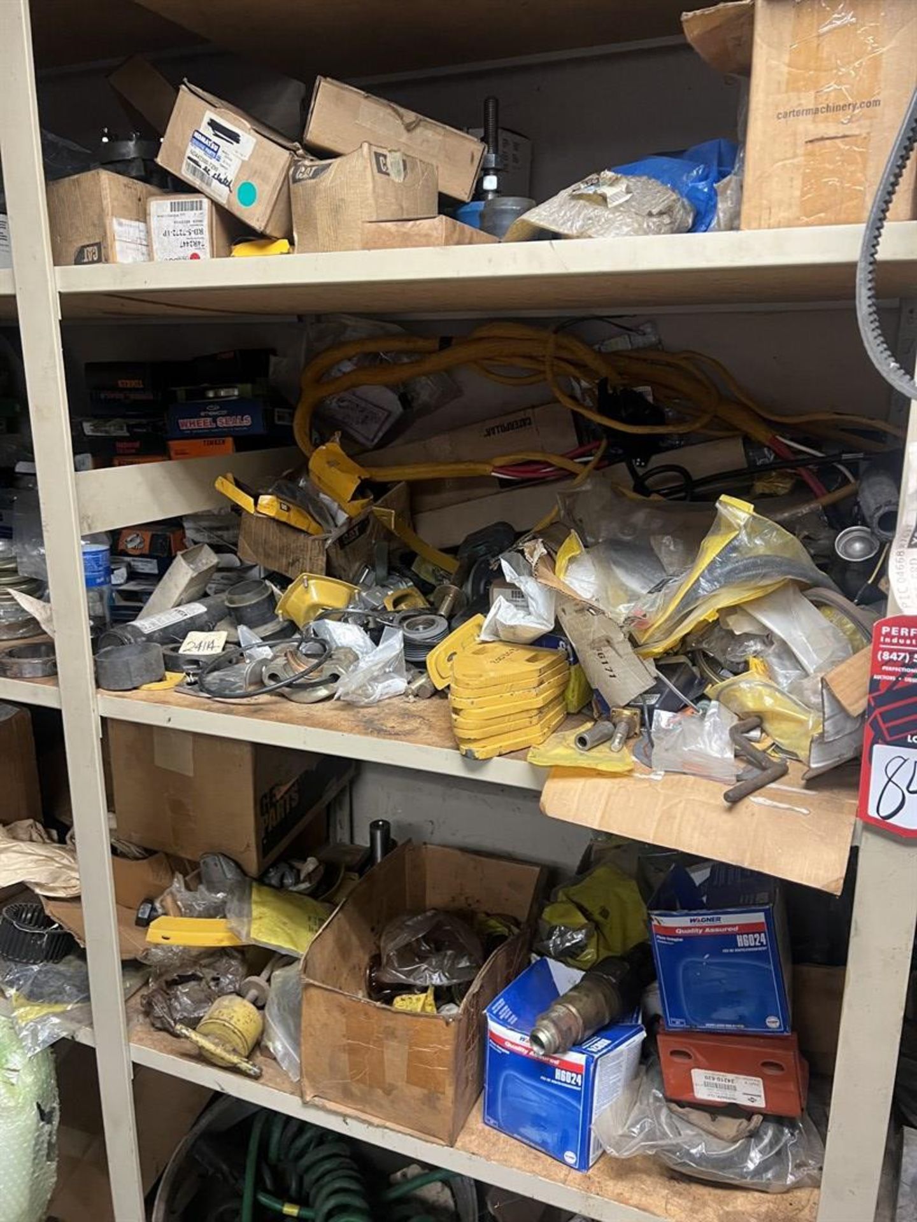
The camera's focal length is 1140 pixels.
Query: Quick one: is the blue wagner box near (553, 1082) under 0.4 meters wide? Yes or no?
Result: yes
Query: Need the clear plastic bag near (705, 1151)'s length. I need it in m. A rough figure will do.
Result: 0.3 meters
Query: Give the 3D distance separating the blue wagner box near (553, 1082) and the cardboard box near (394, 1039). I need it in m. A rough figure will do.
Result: 0.2 meters
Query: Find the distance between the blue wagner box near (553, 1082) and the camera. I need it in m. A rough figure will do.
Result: 1.4 meters
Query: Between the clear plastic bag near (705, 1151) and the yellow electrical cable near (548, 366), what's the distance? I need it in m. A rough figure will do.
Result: 1.0 meters
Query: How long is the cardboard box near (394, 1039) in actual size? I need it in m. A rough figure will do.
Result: 0.4 meters
